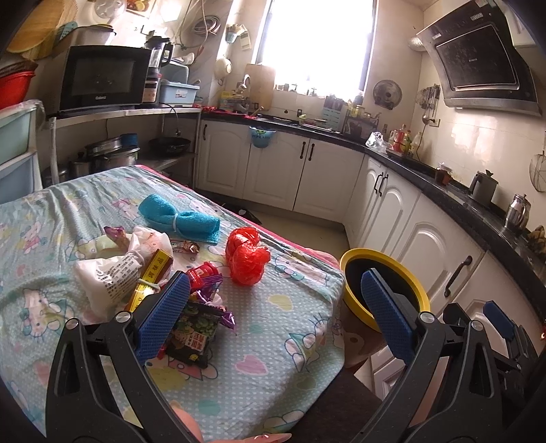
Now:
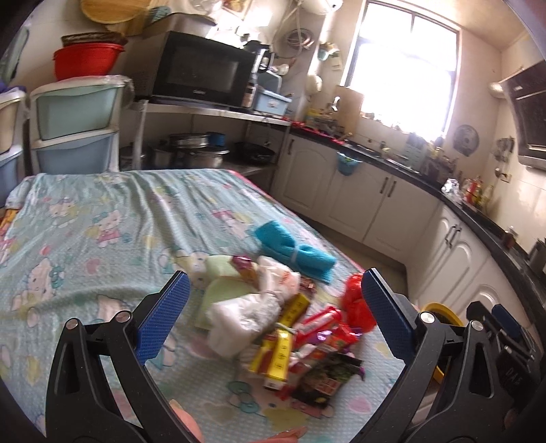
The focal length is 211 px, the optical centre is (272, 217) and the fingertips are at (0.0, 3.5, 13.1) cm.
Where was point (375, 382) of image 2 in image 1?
[269, 338]
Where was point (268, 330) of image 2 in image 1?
[131, 286]
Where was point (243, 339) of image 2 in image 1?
[100, 292]
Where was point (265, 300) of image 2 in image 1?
[124, 258]
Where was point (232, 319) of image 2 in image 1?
[88, 273]
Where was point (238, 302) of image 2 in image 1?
[98, 261]
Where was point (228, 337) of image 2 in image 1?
[88, 290]
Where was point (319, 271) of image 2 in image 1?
[204, 234]
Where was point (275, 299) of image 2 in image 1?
[133, 256]
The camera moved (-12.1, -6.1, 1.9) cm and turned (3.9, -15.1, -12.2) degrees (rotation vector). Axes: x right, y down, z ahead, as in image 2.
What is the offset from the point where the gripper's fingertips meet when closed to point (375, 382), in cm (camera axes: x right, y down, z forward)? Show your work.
Match in image 1: (269, 338)
Lens distortion: too large to triangulate
Estimated depth ≈ 19.7 cm
Right of the camera ≈ 14.2 cm
Down from the camera ≈ 22.9 cm
From the fingertips = (right, down, depth) − fingertips = (14.2, 22.9, 19.7) − (0.0, 3.5, 13.1) = (14.2, 19.4, 6.6) cm
Is that point where the fingertips would close? no
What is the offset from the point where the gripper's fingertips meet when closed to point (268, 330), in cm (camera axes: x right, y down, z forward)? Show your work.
Match in image 1: (131, 286)
Lens distortion: too large to triangulate
Estimated depth ≈ 21.2 cm
Right of the camera ≈ -0.5 cm
Down from the camera ≈ 12.7 cm
From the fingertips = (right, down, depth) − fingertips = (-0.5, 12.7, 21.2) − (0.0, 3.5, 13.1) = (-0.5, 9.2, 8.1) cm
Is that point where the fingertips would close? no
